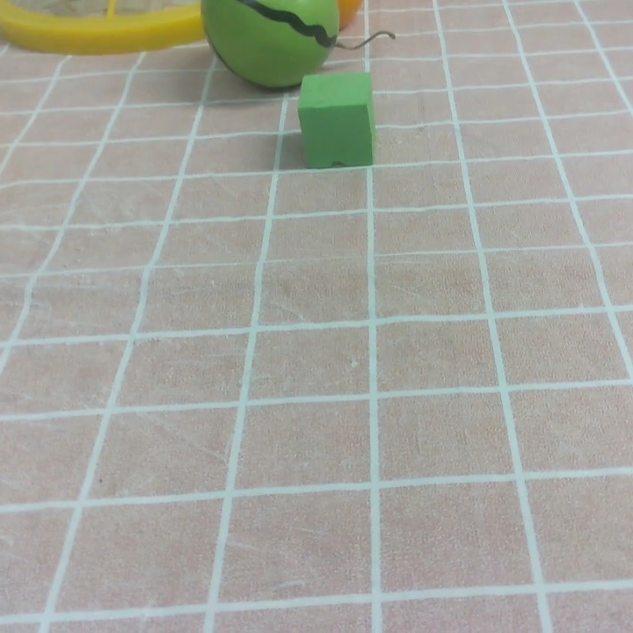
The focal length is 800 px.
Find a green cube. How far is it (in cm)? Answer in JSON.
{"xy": [335, 98], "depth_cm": 38.6}
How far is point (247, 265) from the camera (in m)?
0.350
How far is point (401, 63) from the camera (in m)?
0.485
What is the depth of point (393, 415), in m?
0.284
